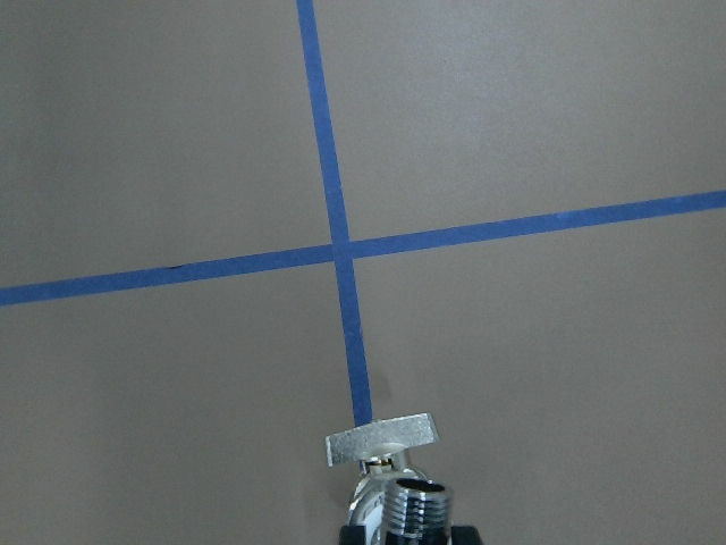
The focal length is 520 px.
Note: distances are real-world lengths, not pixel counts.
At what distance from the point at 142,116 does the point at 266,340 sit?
0.504 ft

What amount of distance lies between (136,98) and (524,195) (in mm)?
236

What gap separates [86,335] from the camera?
288 millimetres

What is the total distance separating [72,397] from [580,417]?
271mm

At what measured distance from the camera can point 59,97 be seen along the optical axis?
0.315 meters

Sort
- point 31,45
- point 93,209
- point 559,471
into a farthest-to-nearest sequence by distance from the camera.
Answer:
point 31,45, point 93,209, point 559,471

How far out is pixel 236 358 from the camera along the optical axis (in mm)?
284

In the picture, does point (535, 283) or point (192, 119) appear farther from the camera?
point (192, 119)

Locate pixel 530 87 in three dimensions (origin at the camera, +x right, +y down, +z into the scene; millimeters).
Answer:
(99, -108, 310)

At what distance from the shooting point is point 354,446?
228 millimetres

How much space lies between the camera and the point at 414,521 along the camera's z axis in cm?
15.6

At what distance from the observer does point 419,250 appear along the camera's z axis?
0.961 feet

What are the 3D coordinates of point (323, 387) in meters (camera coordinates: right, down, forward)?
(-0.021, 0.063, 0.280)

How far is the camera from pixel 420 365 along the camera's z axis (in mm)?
281

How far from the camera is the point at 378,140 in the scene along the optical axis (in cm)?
30.6

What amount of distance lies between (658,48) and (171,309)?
0.324 metres

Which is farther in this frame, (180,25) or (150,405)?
(180,25)

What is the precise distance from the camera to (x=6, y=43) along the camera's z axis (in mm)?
322

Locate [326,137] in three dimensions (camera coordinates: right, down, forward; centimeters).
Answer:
(-2.2, -7.8, 30.7)

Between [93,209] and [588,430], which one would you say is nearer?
[588,430]

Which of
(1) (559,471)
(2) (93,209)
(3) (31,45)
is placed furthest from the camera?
(3) (31,45)

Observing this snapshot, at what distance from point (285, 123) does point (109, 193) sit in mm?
110

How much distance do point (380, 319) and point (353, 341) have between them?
0.062 feet
